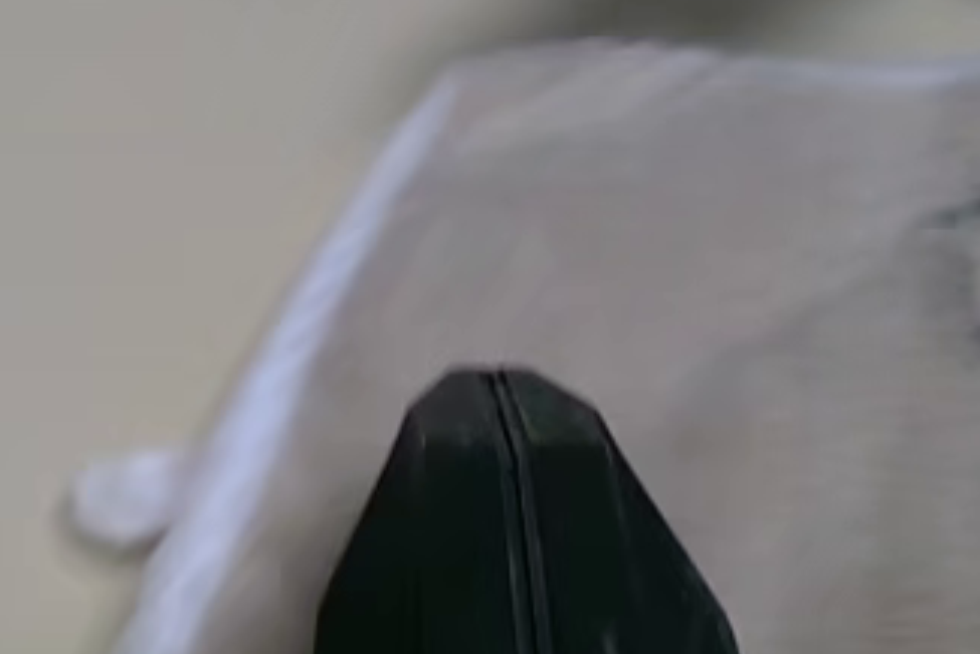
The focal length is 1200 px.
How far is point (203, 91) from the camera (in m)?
0.277
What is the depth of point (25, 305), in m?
0.224
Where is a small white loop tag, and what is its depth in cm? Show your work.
Position in the image: (128, 501)
Endpoints: (64, 500), (176, 500)
Size in pixels = 176 − 64 = 112 px
Physical size ≈ 1.8 cm
Depth = focal length × physical size ÷ size in pixels = 1200 × 1.8 ÷ 112 = 19.3 cm
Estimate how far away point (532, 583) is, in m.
0.093
